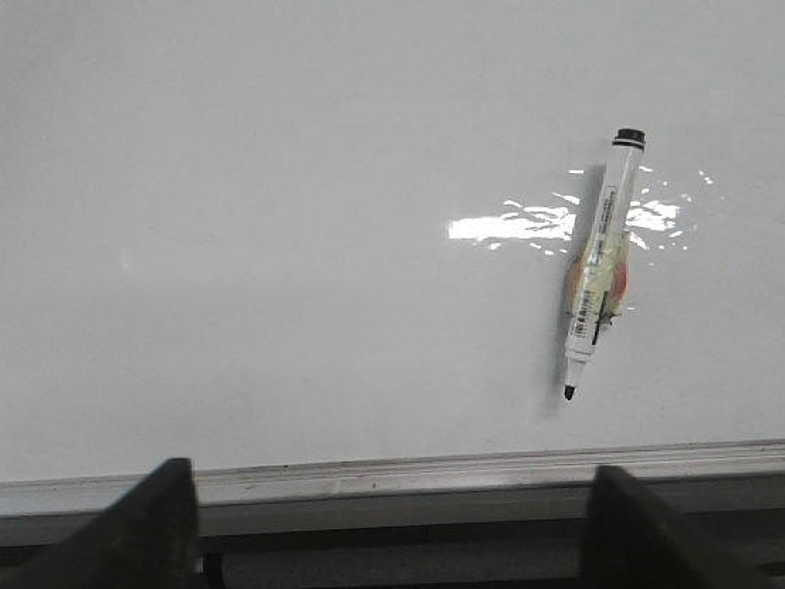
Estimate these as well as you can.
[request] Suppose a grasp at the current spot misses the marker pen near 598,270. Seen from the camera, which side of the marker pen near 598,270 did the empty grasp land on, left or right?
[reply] left
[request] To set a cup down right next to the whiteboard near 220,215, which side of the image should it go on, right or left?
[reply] left
